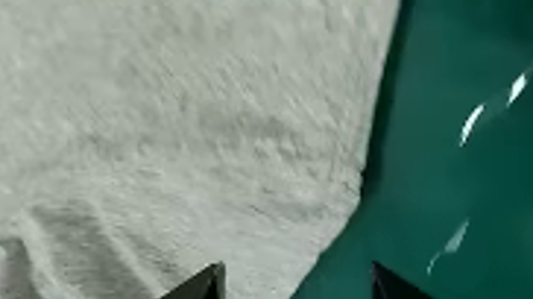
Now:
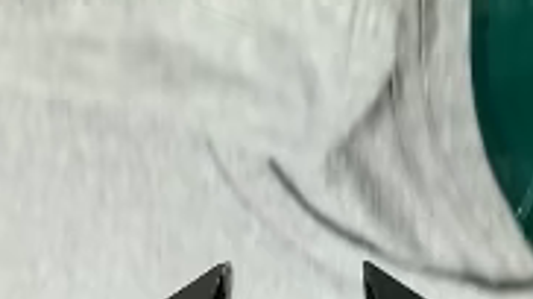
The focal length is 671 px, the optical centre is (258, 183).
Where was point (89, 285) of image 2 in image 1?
out of view
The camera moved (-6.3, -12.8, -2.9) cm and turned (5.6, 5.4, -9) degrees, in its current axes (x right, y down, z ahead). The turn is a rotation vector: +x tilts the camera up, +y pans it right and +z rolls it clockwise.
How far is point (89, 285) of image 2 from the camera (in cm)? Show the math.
In image 1: out of view, so can't triangulate
Depth by eye ≈ 25.6 cm
